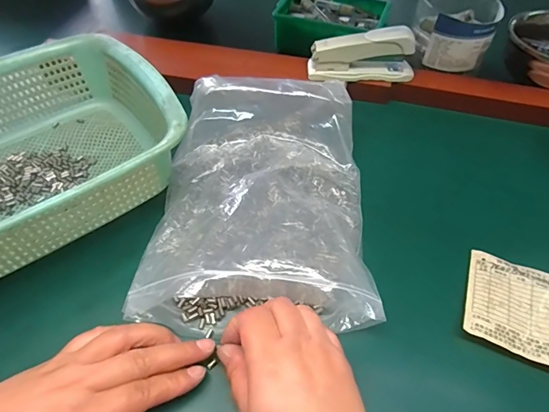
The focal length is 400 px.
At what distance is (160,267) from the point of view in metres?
0.32

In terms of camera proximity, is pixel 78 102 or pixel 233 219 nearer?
pixel 233 219

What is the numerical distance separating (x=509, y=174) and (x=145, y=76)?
0.41 metres

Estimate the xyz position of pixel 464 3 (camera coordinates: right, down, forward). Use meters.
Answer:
(0.245, -0.262, 0.511)

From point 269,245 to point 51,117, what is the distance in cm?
29.6

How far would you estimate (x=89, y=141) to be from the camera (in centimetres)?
43.3

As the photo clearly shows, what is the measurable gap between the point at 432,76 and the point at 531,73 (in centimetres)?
11.6

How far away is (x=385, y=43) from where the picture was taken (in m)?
0.45

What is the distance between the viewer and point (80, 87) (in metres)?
0.45

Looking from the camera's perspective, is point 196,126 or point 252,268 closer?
point 252,268

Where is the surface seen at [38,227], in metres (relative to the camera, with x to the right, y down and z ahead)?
(-0.179, 0.017, 0.302)

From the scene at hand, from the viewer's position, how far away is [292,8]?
0.57 metres

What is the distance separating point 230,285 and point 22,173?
0.838 feet

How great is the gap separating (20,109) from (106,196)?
0.649 feet

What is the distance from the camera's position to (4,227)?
27.0cm

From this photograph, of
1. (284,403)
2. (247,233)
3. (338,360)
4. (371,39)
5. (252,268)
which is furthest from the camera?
(371,39)

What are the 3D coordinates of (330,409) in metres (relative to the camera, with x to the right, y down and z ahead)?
(0.032, 0.114, 0.222)

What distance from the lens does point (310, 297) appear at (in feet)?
1.04

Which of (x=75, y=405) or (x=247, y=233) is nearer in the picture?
(x=75, y=405)

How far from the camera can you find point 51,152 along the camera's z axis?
1.394 feet

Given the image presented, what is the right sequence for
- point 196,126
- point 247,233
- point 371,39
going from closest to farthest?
1. point 247,233
2. point 196,126
3. point 371,39

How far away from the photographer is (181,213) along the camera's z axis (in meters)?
0.36

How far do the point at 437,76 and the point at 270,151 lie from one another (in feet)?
0.83
